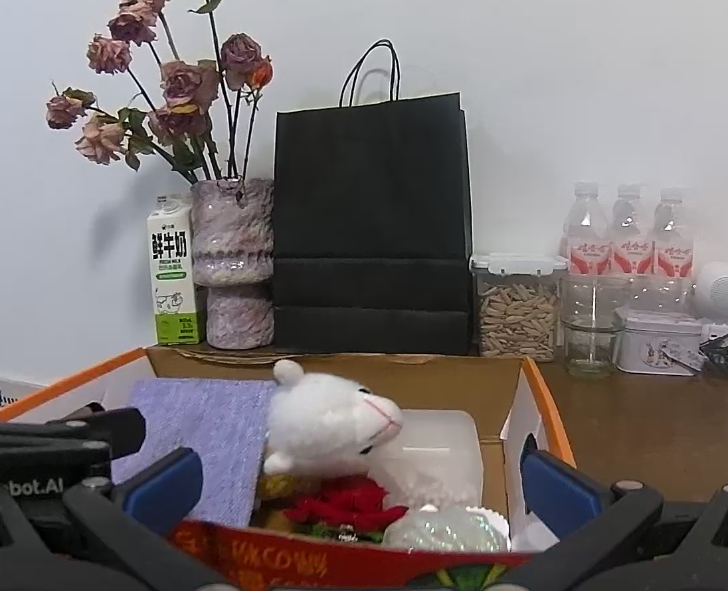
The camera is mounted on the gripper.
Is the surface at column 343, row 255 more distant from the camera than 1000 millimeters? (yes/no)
no

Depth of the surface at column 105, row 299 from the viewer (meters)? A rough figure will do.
The surface at column 105, row 299 appears at a camera distance of 0.90 meters.

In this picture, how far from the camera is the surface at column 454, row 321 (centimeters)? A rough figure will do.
The surface at column 454, row 321 sits 59 centimeters from the camera.

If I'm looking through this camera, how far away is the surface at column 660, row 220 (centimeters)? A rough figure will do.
Along the camera's viewing axis, the surface at column 660, row 220 is 59 centimeters out.

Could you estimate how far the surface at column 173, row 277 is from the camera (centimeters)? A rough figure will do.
The surface at column 173, row 277 lies at roughly 72 centimeters from the camera.

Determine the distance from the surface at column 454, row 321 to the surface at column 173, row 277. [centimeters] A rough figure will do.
Taking depth into account, the surface at column 454, row 321 and the surface at column 173, row 277 are 43 centimeters apart.

